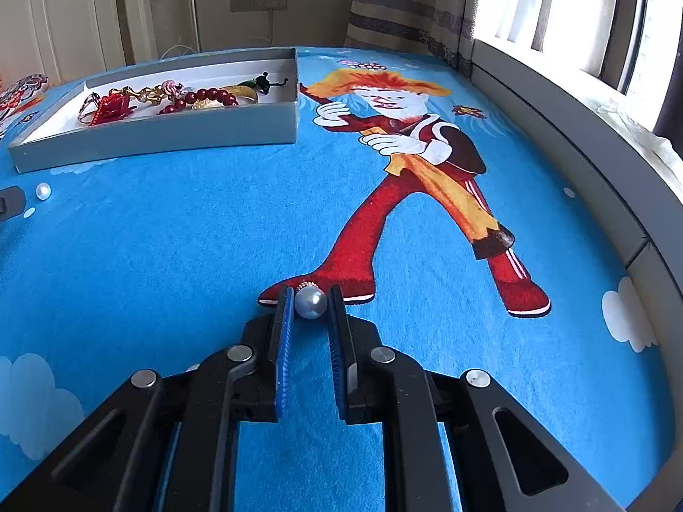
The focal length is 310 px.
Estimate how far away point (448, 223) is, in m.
0.169
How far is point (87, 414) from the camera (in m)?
0.087
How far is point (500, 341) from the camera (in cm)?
11.6
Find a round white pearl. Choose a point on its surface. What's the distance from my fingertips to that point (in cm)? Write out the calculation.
Where the fingertips would meet: at (311, 305), depth: about 12.9 cm
Round white pearl: at (310, 299), depth: about 11.9 cm
Forward = object depth - fingertip depth = 11.9 - 12.9 = -1.0 cm
Right of the fingertips: about 0.0 cm
Down from the fingertips: about -0.5 cm
Straight-line distance = sqrt(forward^2 + right^2 + down^2) = sqrt((-1.0)^2 + 0.0^2 + (-0.5)^2) = 1.1 cm
